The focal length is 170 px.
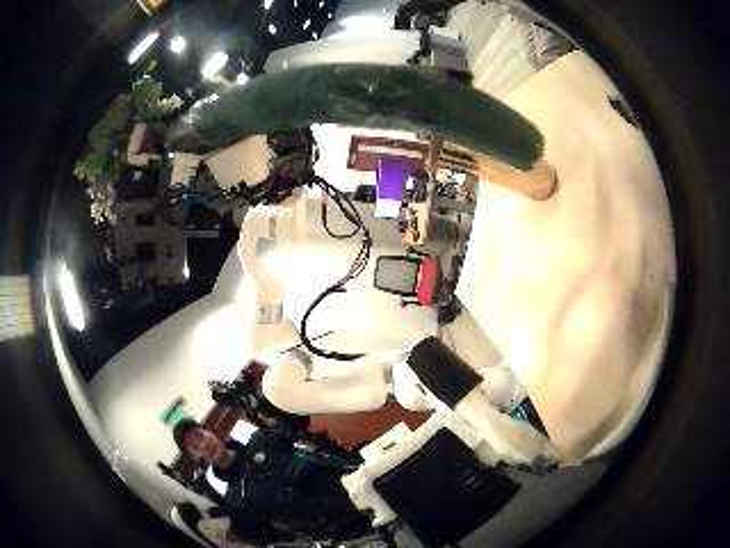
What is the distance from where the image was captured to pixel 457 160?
0.259 metres

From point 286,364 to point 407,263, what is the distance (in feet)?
5.878

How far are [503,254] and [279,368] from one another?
0.642 m

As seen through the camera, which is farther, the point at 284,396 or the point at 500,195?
the point at 500,195

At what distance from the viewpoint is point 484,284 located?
480 mm

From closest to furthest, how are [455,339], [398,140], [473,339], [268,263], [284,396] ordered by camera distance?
[284,396]
[473,339]
[455,339]
[268,263]
[398,140]

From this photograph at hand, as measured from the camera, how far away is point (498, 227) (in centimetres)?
43.1

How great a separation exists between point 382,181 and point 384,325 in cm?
164.5

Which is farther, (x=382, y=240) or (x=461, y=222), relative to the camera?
(x=382, y=240)

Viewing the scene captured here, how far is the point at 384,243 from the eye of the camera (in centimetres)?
261.0

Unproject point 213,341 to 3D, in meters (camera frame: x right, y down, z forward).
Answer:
(-1.586, 0.774, 1.425)

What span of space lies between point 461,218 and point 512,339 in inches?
80.18

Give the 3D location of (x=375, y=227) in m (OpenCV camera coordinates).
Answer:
(0.240, -0.658, 2.620)

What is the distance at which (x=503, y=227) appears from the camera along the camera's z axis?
40.9 cm

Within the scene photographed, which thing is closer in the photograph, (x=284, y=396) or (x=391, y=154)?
(x=284, y=396)

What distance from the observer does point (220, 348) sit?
54.52 inches

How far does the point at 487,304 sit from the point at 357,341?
1610 millimetres

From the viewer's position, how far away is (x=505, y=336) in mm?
340

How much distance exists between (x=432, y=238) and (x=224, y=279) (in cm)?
310.7

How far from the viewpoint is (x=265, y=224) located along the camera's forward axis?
13.13 inches

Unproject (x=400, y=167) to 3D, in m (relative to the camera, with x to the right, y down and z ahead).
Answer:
(0.435, -1.092, 1.661)

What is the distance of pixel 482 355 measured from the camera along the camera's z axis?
1.193 m

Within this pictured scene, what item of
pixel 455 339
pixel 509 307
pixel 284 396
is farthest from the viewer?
pixel 455 339
